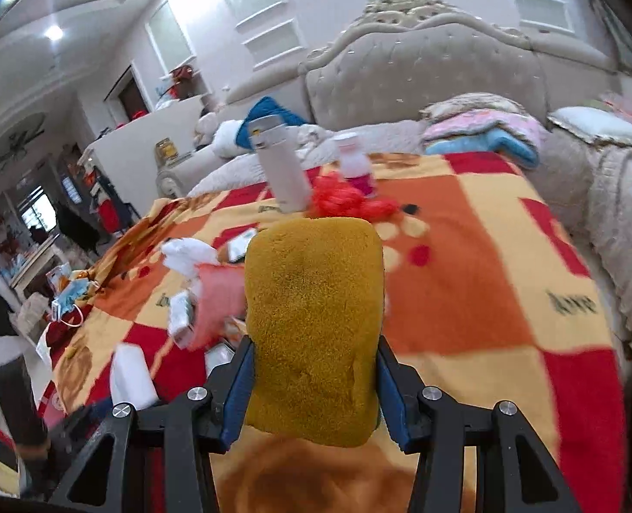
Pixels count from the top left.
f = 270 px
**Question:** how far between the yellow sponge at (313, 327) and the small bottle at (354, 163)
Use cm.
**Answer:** 33.6 cm

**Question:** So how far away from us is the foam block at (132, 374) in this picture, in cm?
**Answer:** The foam block at (132, 374) sits about 17.4 cm away.

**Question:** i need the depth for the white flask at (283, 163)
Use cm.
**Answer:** Estimated at 41.0 cm.

